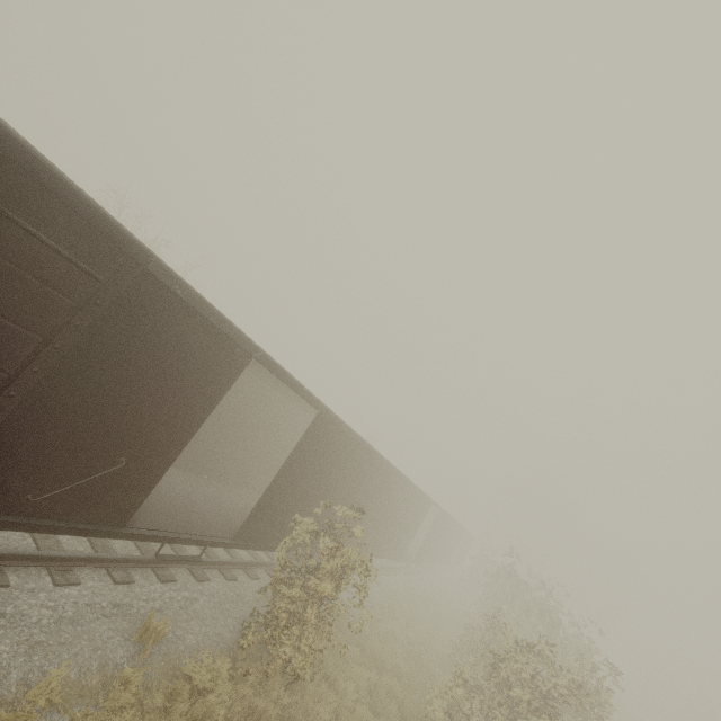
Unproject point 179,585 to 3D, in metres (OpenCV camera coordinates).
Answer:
(-3.82, 4.75, 7.62)

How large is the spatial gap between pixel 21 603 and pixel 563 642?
2061cm

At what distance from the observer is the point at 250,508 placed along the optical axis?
1101 centimetres

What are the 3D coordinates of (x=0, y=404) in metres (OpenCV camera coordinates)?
(-3.99, 0.49, 4.00)

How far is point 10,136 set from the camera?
3318 millimetres

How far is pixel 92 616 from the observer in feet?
18.8

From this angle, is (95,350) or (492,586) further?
(492,586)

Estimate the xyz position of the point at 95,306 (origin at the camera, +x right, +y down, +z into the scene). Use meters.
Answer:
(-3.21, -0.65, 4.37)

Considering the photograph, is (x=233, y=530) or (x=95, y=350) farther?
(x=233, y=530)

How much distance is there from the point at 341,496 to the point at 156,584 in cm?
552

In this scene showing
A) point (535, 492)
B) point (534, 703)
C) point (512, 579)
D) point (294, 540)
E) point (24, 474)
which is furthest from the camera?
point (535, 492)

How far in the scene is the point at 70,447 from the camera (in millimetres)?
4695

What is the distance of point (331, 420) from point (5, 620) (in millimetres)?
6175

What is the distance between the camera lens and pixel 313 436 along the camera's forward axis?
353 inches

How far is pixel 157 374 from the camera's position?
207 inches

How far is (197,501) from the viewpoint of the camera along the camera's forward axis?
8789mm

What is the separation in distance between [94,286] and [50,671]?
4.62 meters

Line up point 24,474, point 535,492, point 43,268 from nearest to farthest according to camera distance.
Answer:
point 43,268 < point 24,474 < point 535,492

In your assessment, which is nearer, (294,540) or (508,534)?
(294,540)

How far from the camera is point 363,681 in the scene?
8820mm
